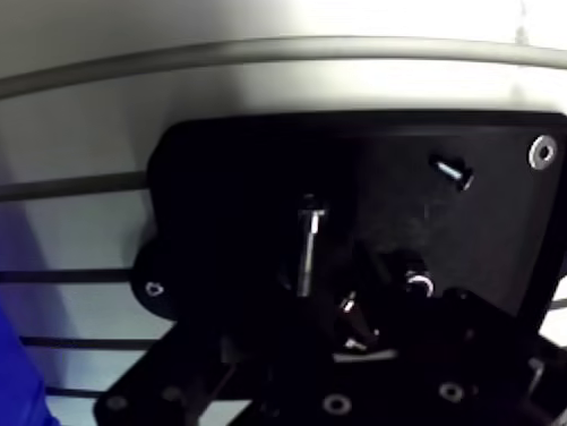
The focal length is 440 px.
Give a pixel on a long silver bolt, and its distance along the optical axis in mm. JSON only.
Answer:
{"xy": [308, 244], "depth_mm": 179}

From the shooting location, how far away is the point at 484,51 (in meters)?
0.162

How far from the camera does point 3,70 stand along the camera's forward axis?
147 millimetres

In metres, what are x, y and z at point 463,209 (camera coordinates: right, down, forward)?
(0.084, -0.002, 0.191)

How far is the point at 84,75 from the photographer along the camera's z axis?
157mm

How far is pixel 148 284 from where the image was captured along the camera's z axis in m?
0.193

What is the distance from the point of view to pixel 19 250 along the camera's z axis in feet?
0.628

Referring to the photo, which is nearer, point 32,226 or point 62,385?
point 32,226

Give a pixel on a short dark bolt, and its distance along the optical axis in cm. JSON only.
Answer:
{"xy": [452, 170], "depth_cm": 17.3}

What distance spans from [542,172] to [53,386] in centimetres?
31.7

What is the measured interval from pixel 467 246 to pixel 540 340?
95mm

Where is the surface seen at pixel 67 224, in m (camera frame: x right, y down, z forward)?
(-0.101, 0.005, 0.186)

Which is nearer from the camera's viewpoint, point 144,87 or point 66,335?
point 144,87

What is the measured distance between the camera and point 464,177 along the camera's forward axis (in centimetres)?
17.2

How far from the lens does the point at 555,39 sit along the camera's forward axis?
0.511ft

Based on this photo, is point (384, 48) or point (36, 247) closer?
point (384, 48)

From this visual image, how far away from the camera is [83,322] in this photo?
0.216 metres

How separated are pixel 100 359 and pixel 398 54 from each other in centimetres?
22.8

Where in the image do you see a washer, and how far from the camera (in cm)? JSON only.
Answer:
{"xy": [543, 151], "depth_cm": 18.0}

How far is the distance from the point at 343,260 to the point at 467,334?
8.1 centimetres
